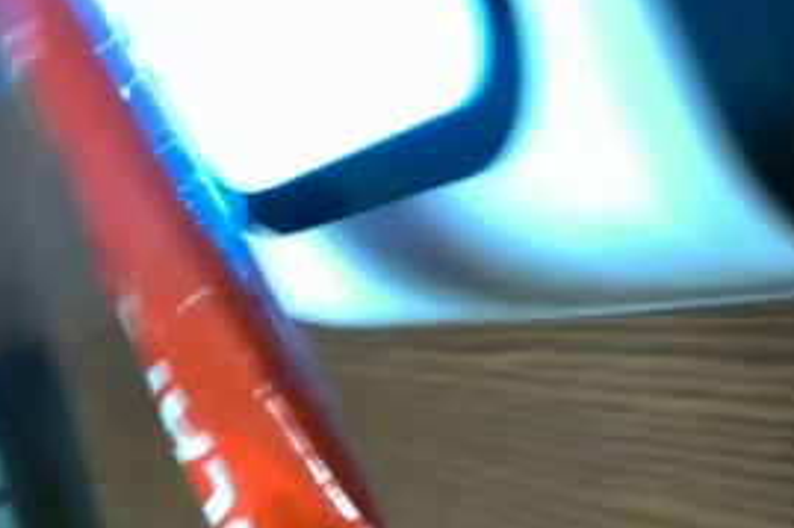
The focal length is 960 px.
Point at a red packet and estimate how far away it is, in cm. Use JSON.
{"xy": [281, 497], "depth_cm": 7.8}
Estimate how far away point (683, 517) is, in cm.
16.3
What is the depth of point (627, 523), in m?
0.174
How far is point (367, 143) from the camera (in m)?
0.094
